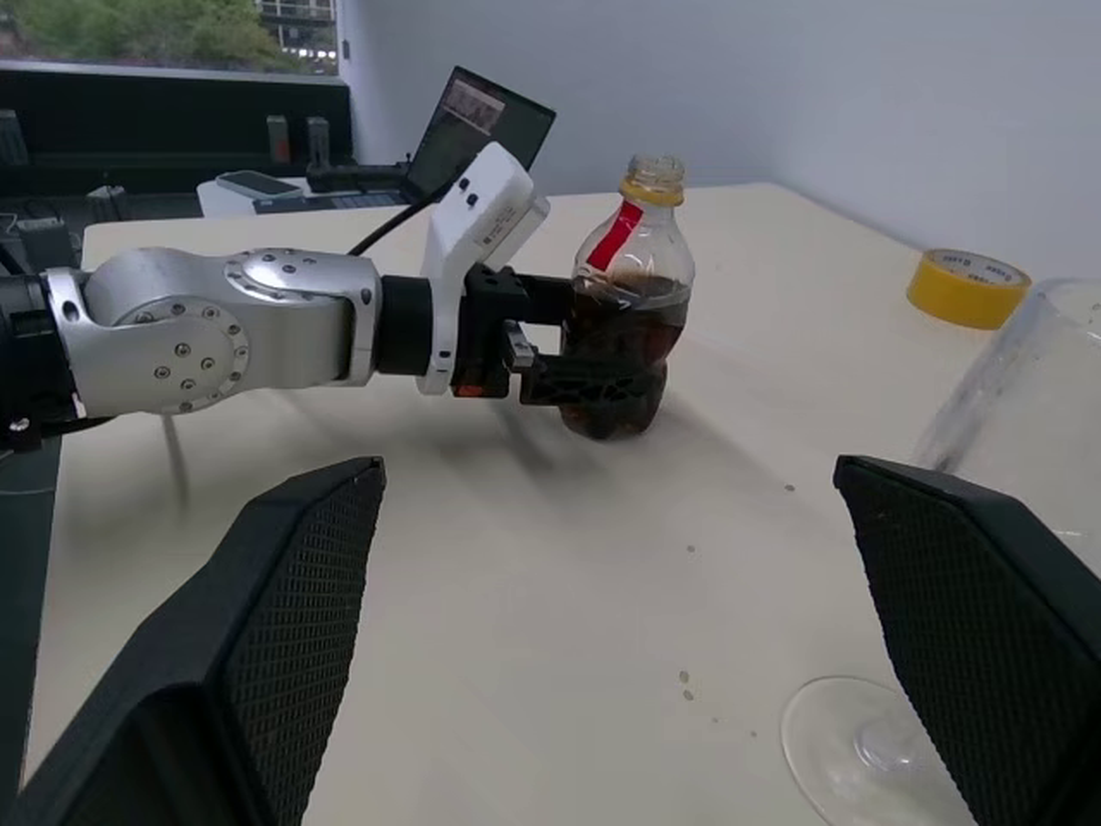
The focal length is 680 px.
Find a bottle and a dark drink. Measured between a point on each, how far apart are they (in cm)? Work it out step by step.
Bottle: at (632, 267), depth ≈ 32.9 cm
Dark drink: at (628, 319), depth ≈ 33.6 cm
Gap across the image ≈ 2.4 cm
Depth gap = 33.6 - 32.9 = 0.7 cm
Straight-line distance = √(gap across the image² + depth gap²) = √(2.4² + 0.7²) = 2.5 cm
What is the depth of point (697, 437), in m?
0.394
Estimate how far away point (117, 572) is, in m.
0.276
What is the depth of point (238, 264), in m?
0.279
